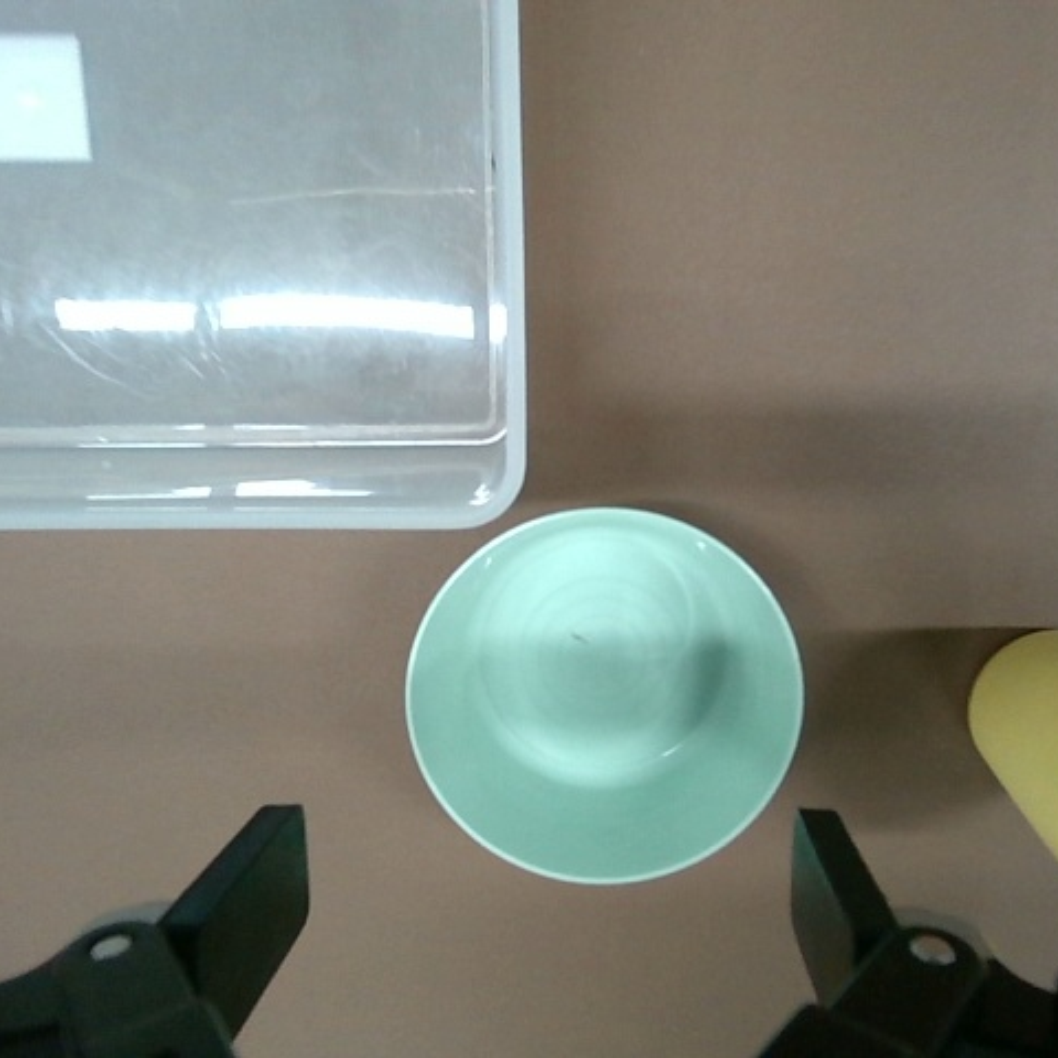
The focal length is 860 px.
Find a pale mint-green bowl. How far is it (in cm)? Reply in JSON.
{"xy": [607, 662], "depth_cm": 29.8}
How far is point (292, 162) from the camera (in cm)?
26.7
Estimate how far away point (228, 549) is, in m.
0.288
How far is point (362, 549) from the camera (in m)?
0.289
